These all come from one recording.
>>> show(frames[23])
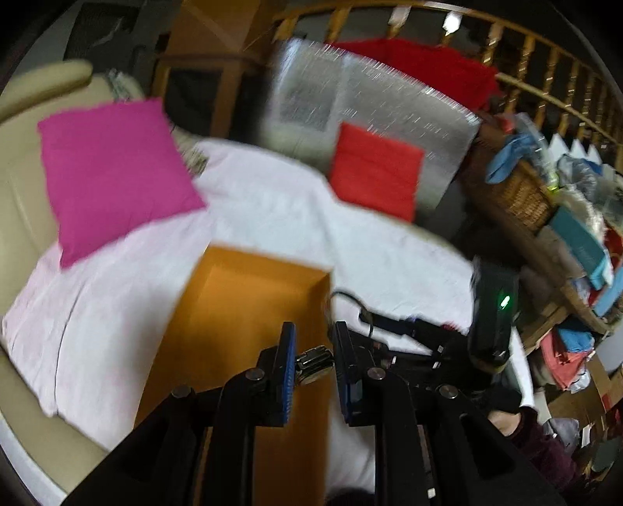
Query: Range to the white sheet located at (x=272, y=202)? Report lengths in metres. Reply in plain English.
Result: The camera is 0.640 m from the white sheet located at (x=272, y=202).
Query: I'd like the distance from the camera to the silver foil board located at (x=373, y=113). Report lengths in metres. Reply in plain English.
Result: Somewhere near 0.890 m.
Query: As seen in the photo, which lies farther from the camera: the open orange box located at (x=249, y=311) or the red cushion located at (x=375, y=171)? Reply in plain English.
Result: The red cushion sits farther back.
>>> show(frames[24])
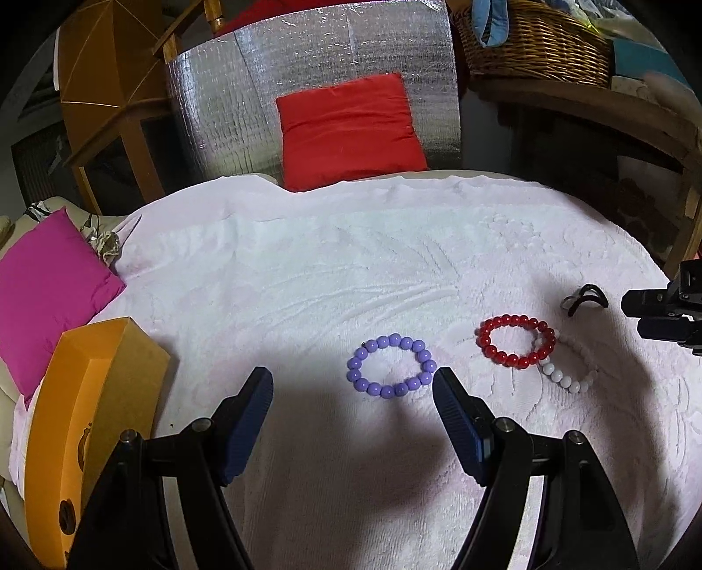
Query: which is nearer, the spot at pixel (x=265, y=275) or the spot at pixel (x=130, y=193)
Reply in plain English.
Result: The spot at pixel (x=265, y=275) is closest.
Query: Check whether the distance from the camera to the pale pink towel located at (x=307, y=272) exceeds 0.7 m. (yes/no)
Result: no
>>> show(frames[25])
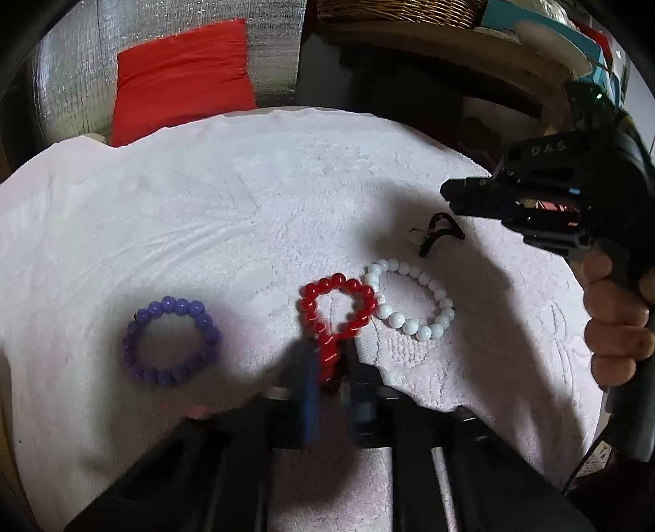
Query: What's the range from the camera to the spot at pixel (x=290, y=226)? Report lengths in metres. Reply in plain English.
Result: That's 0.181 m.
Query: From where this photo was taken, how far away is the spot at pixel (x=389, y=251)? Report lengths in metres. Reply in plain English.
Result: Close to 0.181 m.
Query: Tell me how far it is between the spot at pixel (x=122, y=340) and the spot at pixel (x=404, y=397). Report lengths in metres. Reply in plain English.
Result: Roughly 0.149 m in a straight line.
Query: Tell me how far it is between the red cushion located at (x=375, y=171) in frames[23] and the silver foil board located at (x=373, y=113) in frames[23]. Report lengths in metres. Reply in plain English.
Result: Just about 0.296 m.
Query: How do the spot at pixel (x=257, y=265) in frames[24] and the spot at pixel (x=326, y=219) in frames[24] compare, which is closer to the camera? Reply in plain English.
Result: The nearer one is the spot at pixel (x=257, y=265) in frames[24].
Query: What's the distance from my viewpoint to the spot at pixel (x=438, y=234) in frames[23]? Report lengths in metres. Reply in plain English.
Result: Its depth is about 1.233 m.
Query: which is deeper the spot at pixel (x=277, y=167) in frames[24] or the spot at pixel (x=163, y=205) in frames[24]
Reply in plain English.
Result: The farther one is the spot at pixel (x=277, y=167) in frames[24].
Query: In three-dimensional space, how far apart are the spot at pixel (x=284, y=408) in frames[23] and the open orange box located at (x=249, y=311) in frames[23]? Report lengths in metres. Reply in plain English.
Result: The distance is about 0.293 m.
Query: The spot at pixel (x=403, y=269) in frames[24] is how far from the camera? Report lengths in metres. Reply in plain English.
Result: About 0.274 m.
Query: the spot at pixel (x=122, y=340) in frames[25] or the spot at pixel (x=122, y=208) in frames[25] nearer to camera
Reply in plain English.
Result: The spot at pixel (x=122, y=340) in frames[25] is closer to the camera.
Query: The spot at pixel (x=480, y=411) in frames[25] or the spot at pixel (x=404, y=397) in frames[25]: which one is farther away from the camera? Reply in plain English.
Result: I'd go with the spot at pixel (x=480, y=411) in frames[25].
